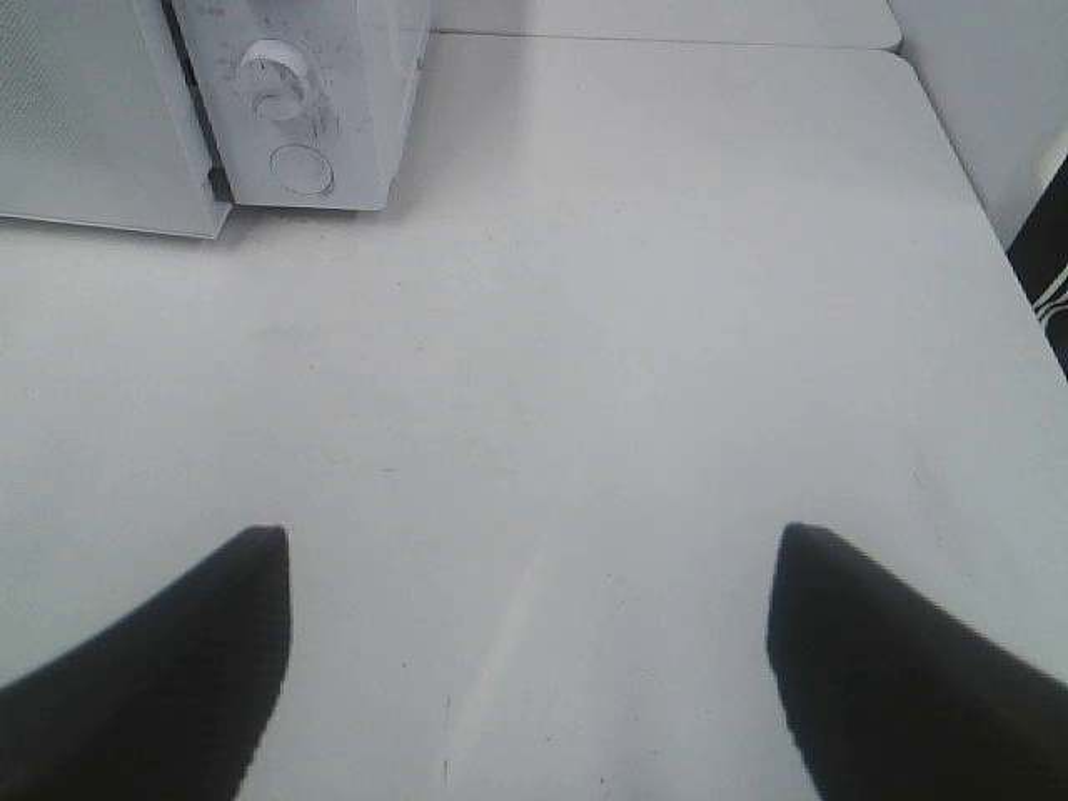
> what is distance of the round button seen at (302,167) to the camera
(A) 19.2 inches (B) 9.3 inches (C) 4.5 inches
A
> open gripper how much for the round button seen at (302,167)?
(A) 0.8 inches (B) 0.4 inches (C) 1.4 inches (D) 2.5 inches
C
